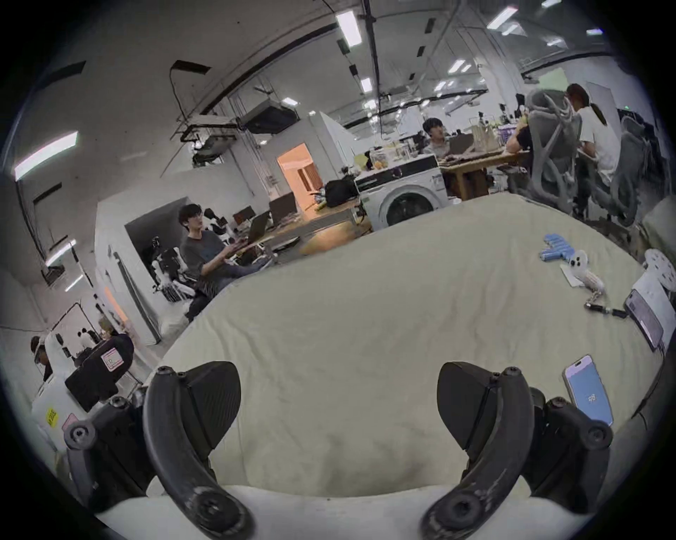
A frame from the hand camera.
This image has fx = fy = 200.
Does pixel (274,319) sit beyond the 2000 mm mark from the camera? Return a boolean. Answer: False
Depth-wise, which is further back, pixel (467,156) or pixel (370,122)? Answer: Between pixel (467,156) and pixel (370,122), the more distant from the lens is pixel (370,122).
Is pixel (494,300) farther from the camera than pixel (311,322), or is it the other way around? Answer: Seen from the camera, of pixel (494,300) and pixel (311,322) the further one is pixel (311,322).
Does pixel (473,357) lie farther from the camera than pixel (240,221)? Return a boolean. Answer: False
